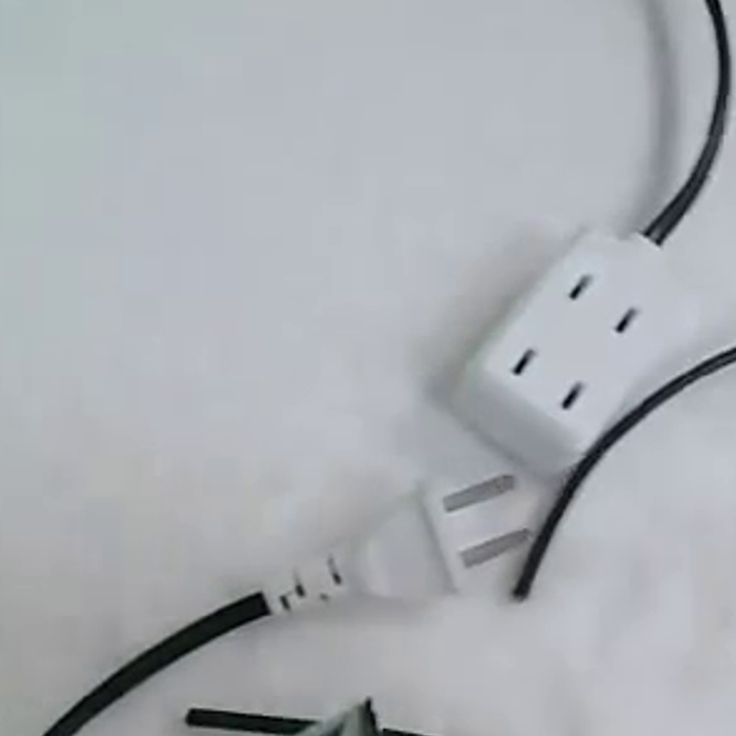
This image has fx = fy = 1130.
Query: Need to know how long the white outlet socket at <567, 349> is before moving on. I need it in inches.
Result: Roughly 2 in.
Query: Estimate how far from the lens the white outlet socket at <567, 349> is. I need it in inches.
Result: Roughly 10 in.
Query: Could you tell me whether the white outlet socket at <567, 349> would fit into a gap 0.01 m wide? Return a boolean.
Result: False
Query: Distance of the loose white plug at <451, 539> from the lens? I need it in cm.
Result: Roughly 23 cm.
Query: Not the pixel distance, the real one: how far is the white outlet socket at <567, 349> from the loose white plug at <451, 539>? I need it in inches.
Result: Roughly 2 in.
